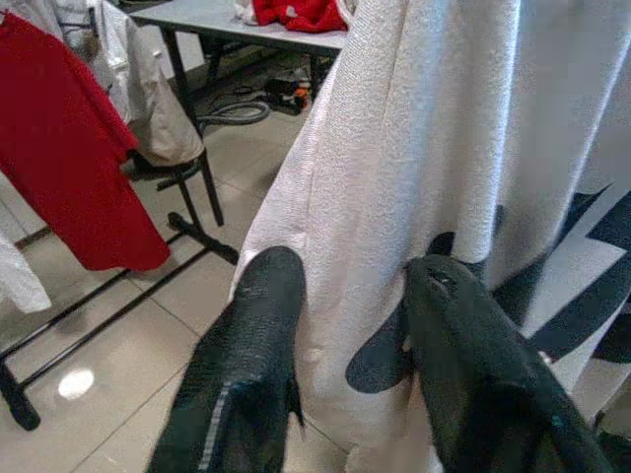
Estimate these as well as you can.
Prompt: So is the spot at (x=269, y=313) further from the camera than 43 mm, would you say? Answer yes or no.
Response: yes

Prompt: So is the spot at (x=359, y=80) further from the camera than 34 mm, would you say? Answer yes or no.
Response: yes

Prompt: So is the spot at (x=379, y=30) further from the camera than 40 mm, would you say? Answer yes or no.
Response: yes

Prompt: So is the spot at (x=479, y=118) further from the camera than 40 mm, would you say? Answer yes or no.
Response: yes

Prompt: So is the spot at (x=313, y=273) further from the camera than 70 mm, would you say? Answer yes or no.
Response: yes

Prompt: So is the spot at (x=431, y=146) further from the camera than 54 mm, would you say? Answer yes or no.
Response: yes

